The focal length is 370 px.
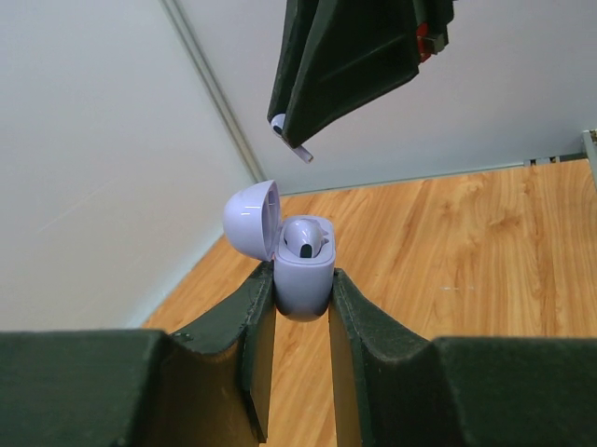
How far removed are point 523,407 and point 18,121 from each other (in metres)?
0.729

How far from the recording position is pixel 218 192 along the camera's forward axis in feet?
2.987

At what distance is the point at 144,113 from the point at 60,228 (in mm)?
288

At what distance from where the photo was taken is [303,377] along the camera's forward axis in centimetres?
44.6

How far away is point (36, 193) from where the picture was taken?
22.75 inches

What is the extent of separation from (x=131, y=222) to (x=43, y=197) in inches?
6.22

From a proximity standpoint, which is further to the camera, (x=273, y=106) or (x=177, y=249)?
(x=177, y=249)

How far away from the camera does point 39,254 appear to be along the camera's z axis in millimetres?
577

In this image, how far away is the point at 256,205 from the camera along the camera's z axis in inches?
4.67

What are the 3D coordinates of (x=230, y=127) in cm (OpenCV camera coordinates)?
(-19.0, -25.8, 94.1)

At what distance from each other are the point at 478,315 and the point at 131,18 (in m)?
0.823

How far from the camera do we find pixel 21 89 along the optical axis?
1.859 ft

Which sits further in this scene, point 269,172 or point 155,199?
point 269,172

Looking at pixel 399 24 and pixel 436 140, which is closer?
pixel 399 24

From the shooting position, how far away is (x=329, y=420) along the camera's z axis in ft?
1.269

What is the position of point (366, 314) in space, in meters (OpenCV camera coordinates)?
(0.016, 0.022, 0.092)

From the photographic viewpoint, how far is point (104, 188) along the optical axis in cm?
66.9

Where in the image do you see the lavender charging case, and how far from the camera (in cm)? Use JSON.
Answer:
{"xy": [303, 274], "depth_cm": 11.3}
